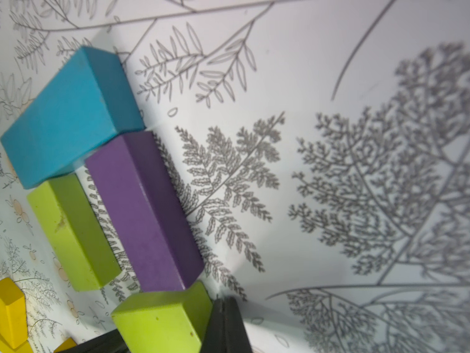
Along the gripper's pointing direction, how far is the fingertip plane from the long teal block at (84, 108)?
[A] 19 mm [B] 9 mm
[A]
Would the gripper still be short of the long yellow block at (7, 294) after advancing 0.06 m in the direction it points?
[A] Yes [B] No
[A]
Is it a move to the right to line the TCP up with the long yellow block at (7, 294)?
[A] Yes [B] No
[B]
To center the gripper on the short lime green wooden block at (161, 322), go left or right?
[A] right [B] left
[B]
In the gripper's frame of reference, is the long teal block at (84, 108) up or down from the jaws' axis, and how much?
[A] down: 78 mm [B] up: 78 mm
[B]
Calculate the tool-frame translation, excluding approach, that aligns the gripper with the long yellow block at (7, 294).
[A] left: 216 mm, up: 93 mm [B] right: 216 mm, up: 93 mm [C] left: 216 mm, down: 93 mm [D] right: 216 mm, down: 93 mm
[C]
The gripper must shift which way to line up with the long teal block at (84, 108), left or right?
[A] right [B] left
[B]
